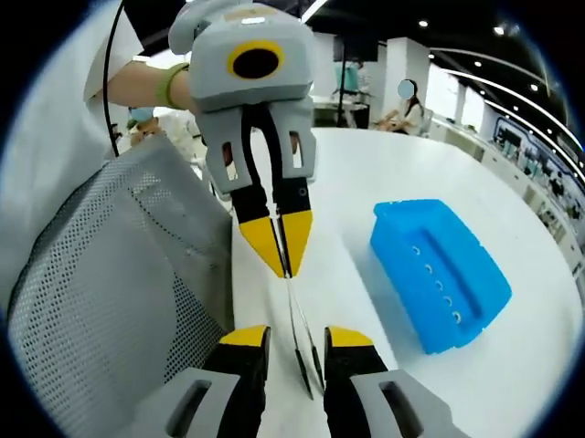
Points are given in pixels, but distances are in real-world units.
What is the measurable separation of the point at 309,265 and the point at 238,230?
0.343ft

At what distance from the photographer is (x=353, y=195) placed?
302mm

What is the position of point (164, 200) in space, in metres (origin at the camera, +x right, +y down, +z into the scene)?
(-0.151, -0.039, 0.185)

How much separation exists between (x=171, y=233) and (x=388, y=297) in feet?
0.812

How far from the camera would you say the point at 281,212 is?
0.124 metres

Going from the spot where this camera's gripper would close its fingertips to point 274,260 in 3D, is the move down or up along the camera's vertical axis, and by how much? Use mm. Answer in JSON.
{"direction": "up", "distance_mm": 44}

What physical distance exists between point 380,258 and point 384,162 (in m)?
0.318

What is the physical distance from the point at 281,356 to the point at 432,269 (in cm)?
19.3

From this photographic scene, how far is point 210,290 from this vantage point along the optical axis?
0.201m

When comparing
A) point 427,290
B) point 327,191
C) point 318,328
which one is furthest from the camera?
point 327,191

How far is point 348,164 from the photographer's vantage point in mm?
393

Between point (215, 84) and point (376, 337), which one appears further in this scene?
point (376, 337)

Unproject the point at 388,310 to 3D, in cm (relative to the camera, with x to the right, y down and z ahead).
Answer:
(9.1, 7.4, 16.1)

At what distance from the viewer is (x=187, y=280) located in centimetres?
19.1

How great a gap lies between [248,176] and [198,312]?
0.155 m

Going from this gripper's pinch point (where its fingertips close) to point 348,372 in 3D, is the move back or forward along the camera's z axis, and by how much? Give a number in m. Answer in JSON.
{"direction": "back", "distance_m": 0.065}

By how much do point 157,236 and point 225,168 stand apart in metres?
0.130

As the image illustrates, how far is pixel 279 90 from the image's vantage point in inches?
3.73

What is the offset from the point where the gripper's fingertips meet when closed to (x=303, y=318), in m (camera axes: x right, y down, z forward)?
(0.003, 0.014, 0.036)

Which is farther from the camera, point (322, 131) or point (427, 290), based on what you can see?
point (322, 131)

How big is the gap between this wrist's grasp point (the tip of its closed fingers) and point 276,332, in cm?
4.0

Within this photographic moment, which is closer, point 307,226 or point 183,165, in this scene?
point 307,226

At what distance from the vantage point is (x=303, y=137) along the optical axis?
0.118 meters

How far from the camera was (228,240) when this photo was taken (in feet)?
0.832

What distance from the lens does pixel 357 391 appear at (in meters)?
0.046

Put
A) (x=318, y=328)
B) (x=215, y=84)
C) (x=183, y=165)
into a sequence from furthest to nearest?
(x=183, y=165) > (x=318, y=328) > (x=215, y=84)

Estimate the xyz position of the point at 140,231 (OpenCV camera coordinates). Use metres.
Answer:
(-0.160, -0.003, 0.153)
